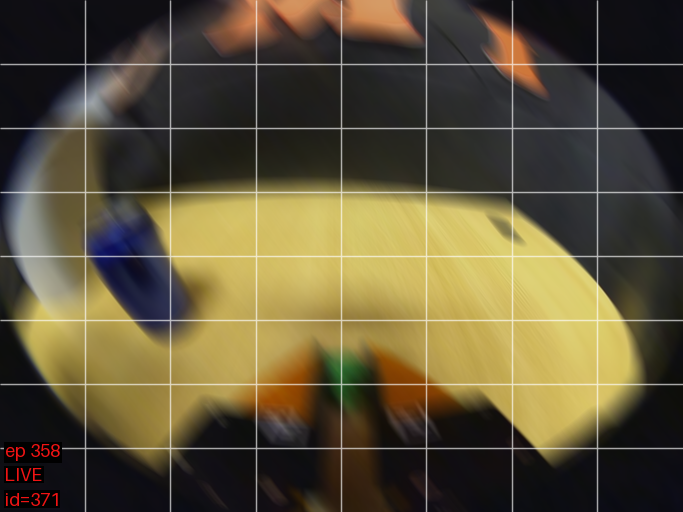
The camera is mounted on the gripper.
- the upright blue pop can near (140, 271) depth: 11.8 cm
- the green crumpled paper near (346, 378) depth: 11.9 cm
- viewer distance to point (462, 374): 14.3 cm
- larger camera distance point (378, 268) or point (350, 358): Point (378, 268)
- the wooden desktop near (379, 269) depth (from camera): 25.8 cm
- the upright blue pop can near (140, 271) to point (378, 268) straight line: 23.7 cm
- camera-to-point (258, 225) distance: 34.1 cm
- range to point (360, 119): 35.8 cm
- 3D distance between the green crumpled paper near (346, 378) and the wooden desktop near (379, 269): 15.9 cm
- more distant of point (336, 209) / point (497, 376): Point (336, 209)
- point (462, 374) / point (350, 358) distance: 10.0 cm
